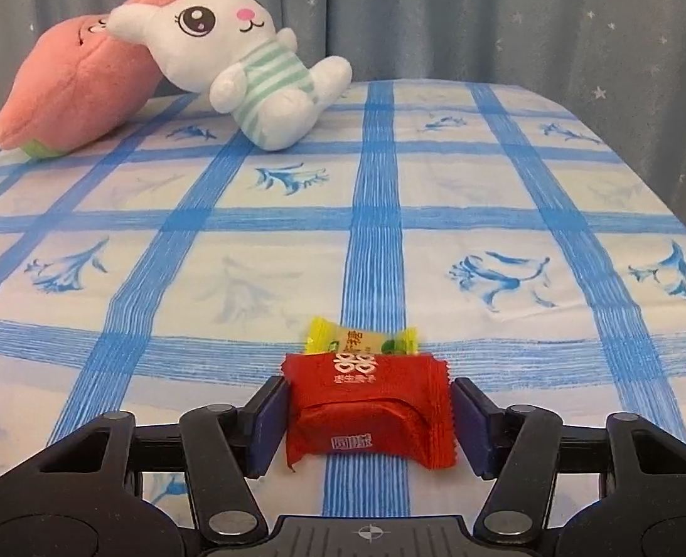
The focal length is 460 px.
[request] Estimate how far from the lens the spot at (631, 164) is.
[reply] Around 59.0 cm.
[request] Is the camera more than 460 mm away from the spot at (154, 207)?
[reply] no
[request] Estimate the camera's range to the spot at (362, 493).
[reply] The camera is 14.2 cm from the spot at (362, 493).
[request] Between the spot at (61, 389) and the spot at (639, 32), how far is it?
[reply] Straight line: 71.1 cm.
